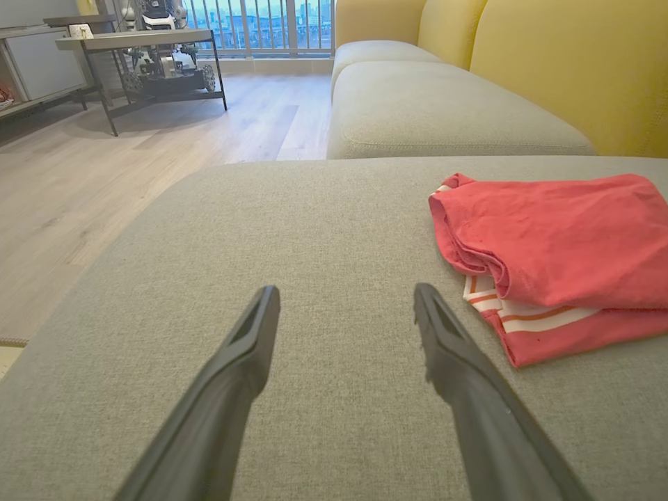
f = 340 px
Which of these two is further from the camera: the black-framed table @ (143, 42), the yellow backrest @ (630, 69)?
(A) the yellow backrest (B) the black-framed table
(B)
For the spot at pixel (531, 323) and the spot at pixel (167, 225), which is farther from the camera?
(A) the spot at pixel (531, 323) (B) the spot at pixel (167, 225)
(B)
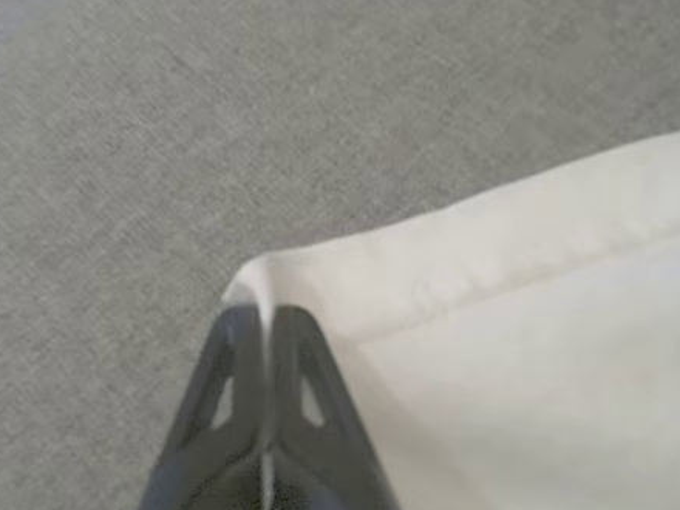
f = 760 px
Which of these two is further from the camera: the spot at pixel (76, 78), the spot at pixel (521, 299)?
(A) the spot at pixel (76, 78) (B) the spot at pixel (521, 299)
(A)
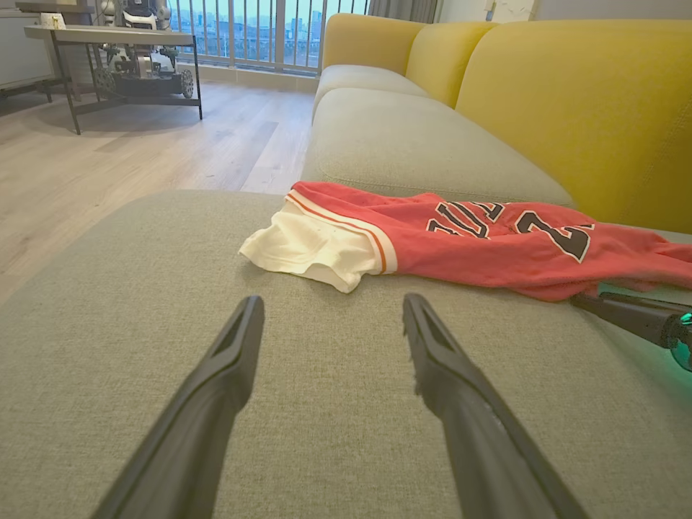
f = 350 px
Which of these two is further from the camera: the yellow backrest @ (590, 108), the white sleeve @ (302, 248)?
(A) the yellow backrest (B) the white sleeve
(A)
